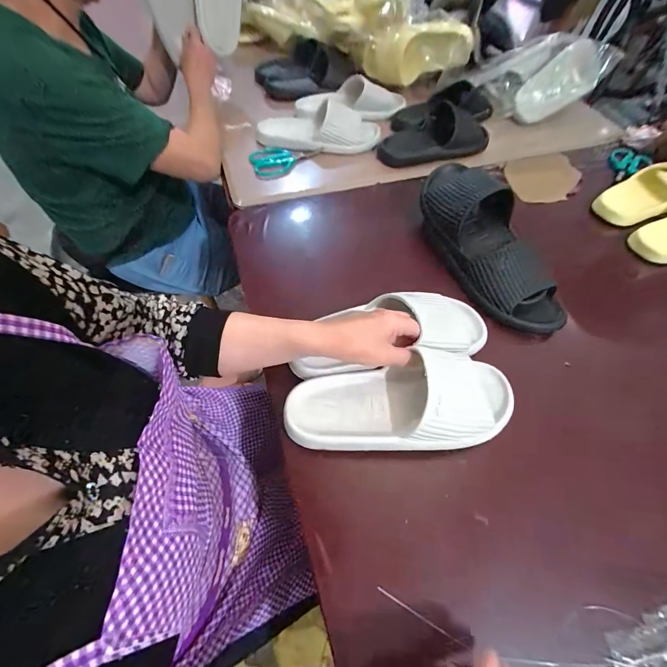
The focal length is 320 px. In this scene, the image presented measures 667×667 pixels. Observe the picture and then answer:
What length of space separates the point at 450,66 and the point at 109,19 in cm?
79.0

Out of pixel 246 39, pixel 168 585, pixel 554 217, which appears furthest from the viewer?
pixel 246 39

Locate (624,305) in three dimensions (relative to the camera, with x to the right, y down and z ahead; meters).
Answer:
(0.510, -0.049, 0.569)

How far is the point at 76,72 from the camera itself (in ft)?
1.64

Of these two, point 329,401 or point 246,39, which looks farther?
point 246,39

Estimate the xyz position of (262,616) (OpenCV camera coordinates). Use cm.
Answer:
(-9.7, 38.9, 44.6)

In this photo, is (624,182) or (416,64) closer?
(624,182)

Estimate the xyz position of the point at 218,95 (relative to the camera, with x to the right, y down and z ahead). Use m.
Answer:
(-0.283, -0.589, 0.802)

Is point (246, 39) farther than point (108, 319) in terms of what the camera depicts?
Yes

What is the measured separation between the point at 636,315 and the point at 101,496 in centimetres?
78.0

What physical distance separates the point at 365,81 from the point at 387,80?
0.15m

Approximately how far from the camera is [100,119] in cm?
54.0

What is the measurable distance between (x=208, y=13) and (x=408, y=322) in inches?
32.17

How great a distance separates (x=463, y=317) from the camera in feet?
1.49

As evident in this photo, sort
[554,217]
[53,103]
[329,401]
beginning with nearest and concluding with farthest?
[329,401] → [53,103] → [554,217]

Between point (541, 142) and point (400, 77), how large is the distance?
42.1cm

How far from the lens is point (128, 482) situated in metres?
0.23

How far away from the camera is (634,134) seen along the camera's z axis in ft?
2.60

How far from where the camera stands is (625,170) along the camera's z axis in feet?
2.31

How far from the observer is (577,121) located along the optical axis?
0.85 meters

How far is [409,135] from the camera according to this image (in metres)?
0.72

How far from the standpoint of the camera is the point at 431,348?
39.0cm

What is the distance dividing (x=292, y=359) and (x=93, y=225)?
54.8 cm
